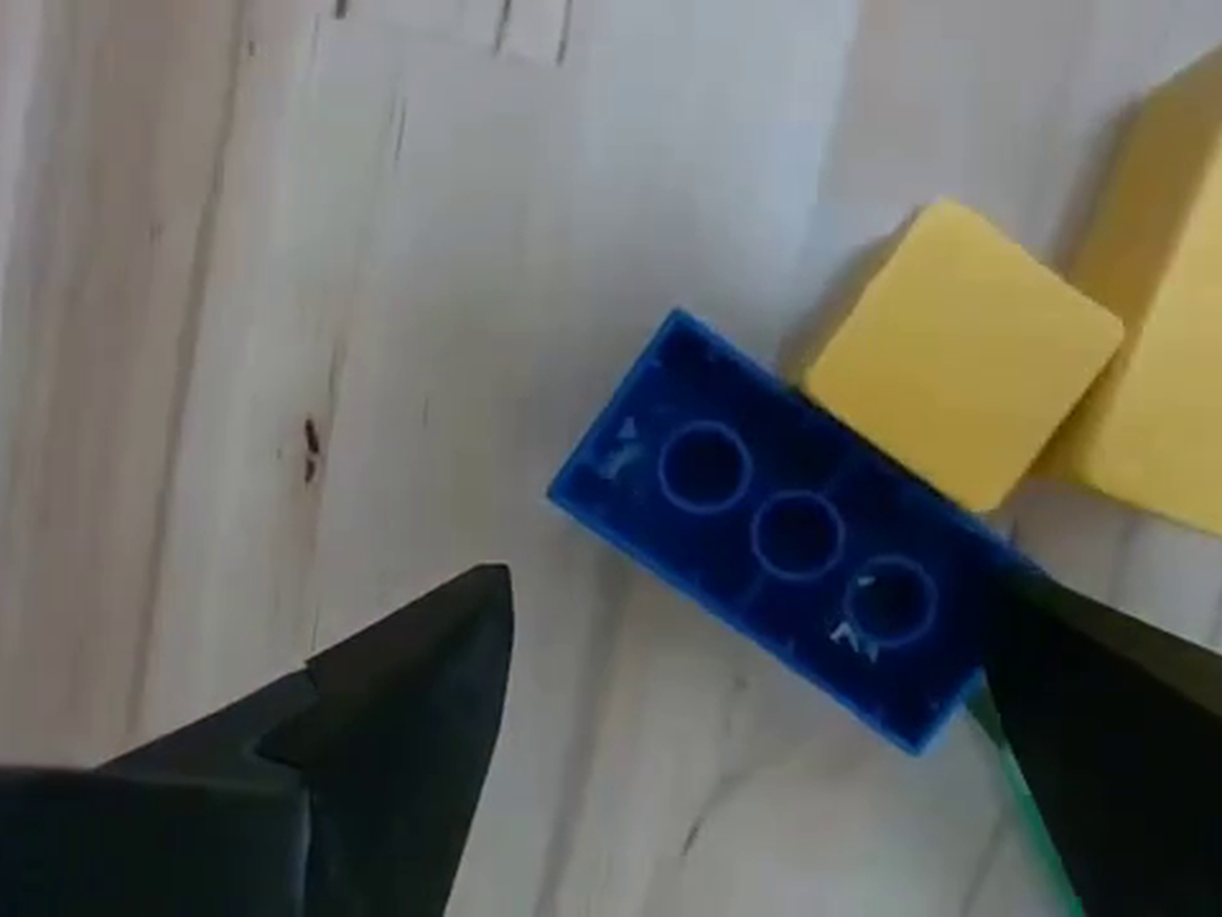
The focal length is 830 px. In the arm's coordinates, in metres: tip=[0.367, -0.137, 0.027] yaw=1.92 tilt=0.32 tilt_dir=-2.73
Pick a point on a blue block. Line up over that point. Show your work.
Blue block: at (795, 533)
Where the gripper would land: (743, 594)
Offset right in the picture ~ 0.007 m
Offset up in the picture ~ 0.008 m
Picture right, in the arm's axes = (cos(yaw), sin(yaw)) = (cos(1.92), sin(1.92)) = (-0.342, 0.940)
Picture up, in the arm's axes = (-sin(yaw), cos(yaw)) = (-0.940, -0.342)
Move = offset right * picture right + offset up * picture up = 0.007 * (-0.342, 0.940) + 0.008 * (-0.940, -0.342) = (-0.010, 0.004) m
New position = tip + move = (0.367, -0.137) + (-0.010, 0.004) = (0.357, -0.133) m
Distance to move = sqrt((-0.010)**2 + 0.004**2) = 0.011 m
Lined up already (within 0.02 m)? 0.011 < 0.02, so yes
